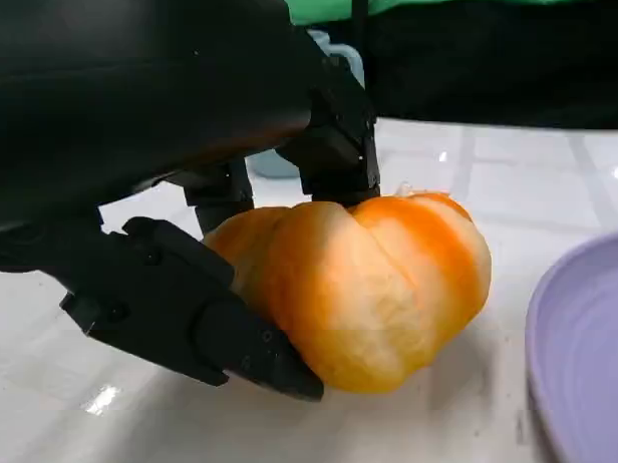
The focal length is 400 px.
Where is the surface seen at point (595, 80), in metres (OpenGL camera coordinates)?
(0.383, 0.203, -0.516)

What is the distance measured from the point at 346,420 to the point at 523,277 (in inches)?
4.58

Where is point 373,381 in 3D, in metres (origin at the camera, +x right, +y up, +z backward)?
(0.017, -0.040, -0.104)

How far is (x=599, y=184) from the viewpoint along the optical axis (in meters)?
0.263

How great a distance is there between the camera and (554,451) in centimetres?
11.5

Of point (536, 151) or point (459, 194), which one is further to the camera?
point (536, 151)

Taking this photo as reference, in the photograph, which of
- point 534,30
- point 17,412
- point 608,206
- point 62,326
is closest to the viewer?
point 17,412

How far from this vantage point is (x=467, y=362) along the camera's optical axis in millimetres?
154

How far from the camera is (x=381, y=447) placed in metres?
0.130

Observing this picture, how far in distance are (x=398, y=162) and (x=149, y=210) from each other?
194 millimetres

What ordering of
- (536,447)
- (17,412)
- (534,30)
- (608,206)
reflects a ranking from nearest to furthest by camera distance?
(536,447) < (17,412) < (608,206) < (534,30)

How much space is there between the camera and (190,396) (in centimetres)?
15.3

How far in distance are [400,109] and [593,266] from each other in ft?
1.500

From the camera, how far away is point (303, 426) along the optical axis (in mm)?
138

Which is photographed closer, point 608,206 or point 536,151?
point 608,206

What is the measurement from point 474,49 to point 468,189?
35.7 cm

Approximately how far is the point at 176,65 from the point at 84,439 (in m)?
0.141

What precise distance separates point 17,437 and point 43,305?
0.258 ft

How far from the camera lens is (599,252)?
0.166 m

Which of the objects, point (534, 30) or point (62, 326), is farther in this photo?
point (534, 30)

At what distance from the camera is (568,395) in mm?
128

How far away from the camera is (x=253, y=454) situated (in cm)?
13.2

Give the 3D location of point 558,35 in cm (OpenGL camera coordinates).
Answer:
(32.9, 26.0, -51.1)
